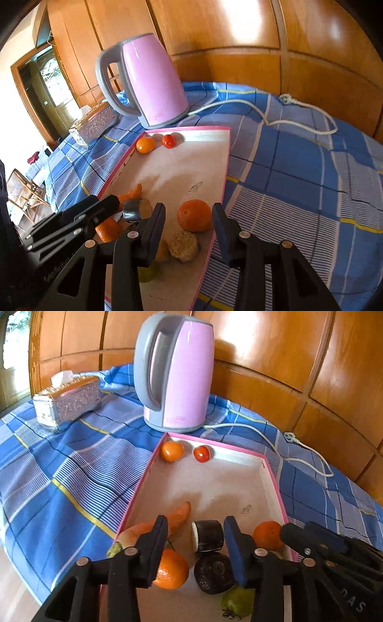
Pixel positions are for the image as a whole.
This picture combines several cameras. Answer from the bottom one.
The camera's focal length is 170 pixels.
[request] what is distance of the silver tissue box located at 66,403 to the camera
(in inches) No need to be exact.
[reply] Its depth is about 11 inches.
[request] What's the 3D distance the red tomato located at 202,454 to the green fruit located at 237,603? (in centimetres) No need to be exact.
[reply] It comes to 22 centimetres.
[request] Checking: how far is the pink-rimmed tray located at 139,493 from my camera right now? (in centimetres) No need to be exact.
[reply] Maybe 19 centimetres.
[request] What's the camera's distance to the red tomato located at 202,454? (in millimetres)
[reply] Depth: 269 millimetres.
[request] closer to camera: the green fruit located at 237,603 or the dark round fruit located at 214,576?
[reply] The closer one is the green fruit.
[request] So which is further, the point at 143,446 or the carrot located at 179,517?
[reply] I'd go with the point at 143,446.
